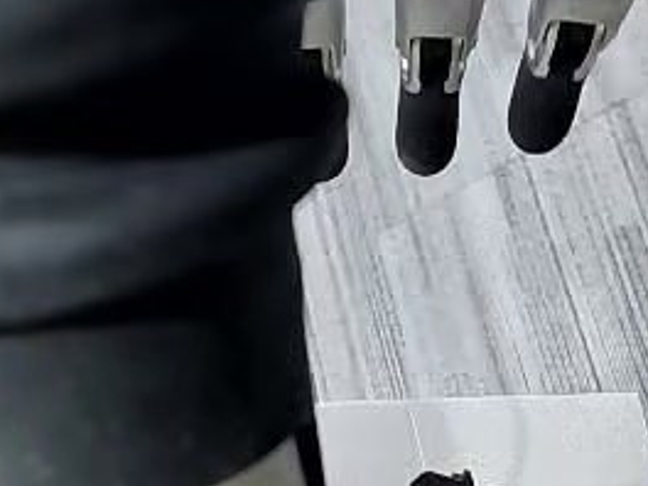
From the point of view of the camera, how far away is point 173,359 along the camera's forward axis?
5.8 cm

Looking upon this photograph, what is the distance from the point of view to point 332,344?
2.606 feet

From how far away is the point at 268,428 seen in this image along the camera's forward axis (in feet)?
0.212

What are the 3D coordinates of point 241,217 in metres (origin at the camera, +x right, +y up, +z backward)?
(-0.006, 0.002, -0.057)

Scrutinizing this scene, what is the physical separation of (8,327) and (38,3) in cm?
2.3

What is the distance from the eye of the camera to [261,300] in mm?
61

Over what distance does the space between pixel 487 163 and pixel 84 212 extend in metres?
0.675

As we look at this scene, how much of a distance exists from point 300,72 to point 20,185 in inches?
0.86

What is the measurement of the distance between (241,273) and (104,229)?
0.011m

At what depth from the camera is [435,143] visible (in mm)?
190

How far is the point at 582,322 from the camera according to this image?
2.019 ft

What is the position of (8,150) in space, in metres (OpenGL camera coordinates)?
(-0.020, 0.006, -0.051)

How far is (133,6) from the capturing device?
0.153 feet

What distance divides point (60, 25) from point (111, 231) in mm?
14

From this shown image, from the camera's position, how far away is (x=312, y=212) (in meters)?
0.824

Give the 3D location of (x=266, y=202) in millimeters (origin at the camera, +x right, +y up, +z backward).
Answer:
(-5, 3, -58)

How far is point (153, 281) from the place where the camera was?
5.5 cm

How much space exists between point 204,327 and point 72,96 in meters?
0.020
